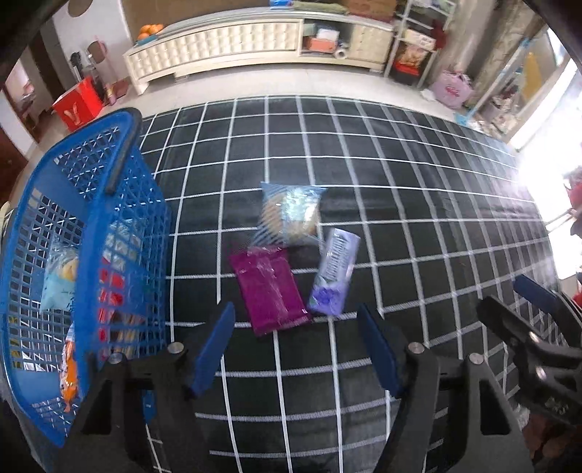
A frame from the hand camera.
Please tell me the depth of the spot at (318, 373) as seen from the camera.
roughly 17.5 centimeters
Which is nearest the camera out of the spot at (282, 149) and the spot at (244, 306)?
the spot at (244, 306)
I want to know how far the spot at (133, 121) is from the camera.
roughly 10.9 centimeters
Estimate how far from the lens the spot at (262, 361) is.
roughly 17.7 centimeters
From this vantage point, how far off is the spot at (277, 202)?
roughly 20.7 centimeters
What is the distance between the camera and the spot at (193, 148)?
roughly 25.9 centimeters
